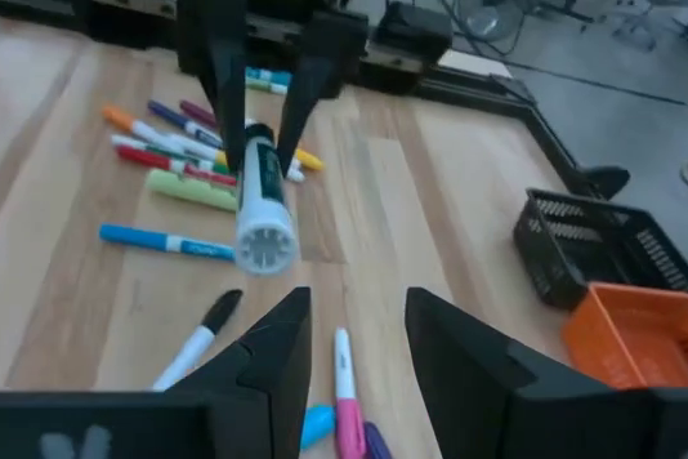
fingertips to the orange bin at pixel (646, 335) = 40.8 centimetres
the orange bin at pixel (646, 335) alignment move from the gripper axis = 29.1 centimetres right, 17.2 centimetres down
